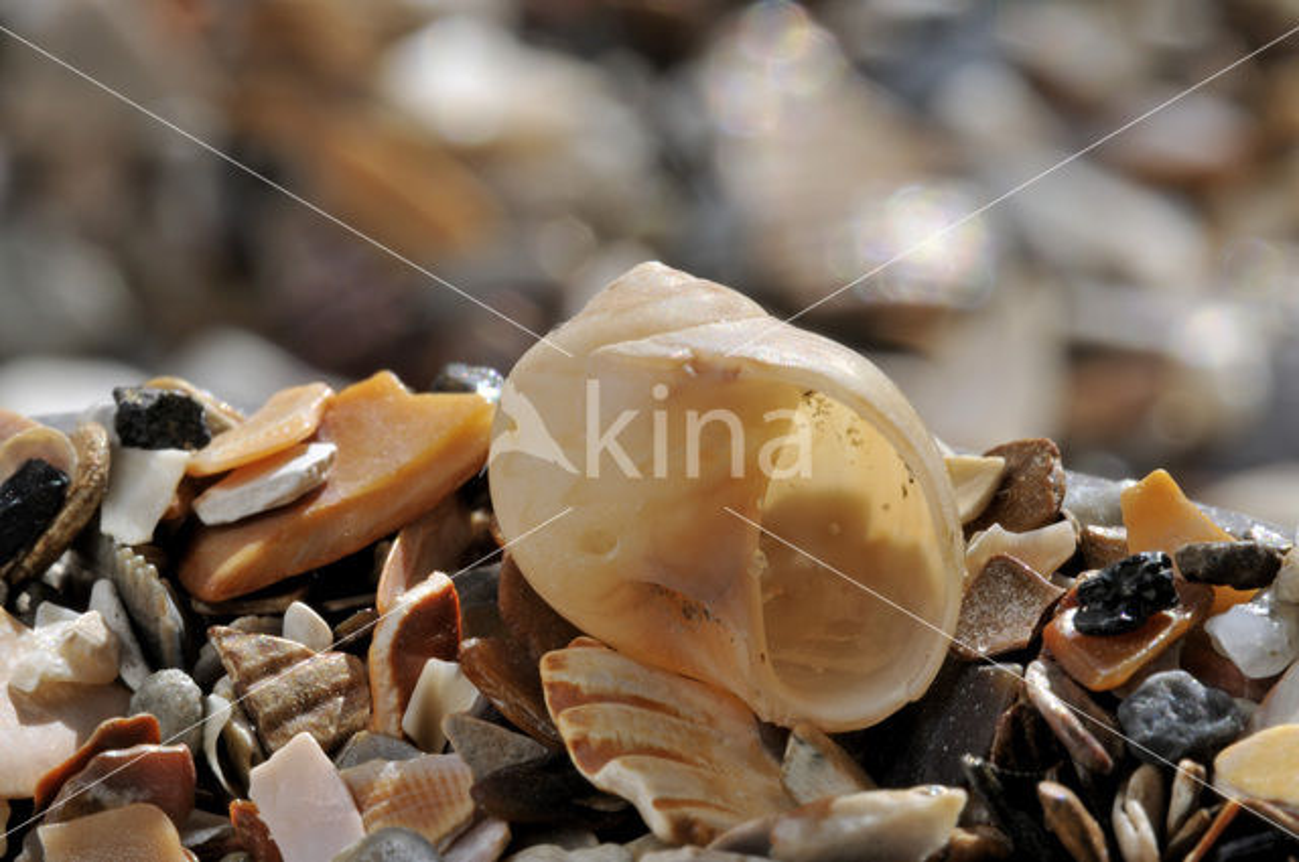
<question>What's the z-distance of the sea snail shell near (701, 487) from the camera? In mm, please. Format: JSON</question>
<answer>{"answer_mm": 72}</answer>
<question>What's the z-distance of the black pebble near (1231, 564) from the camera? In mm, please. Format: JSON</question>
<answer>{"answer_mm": 73}</answer>
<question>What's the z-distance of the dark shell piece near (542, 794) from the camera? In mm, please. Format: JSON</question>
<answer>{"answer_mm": 71}</answer>
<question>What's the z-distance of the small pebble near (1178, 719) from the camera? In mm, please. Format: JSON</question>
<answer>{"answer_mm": 70}</answer>
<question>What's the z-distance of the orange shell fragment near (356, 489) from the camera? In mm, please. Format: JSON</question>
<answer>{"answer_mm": 82}</answer>
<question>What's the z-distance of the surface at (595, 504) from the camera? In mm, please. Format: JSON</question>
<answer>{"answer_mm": 72}</answer>
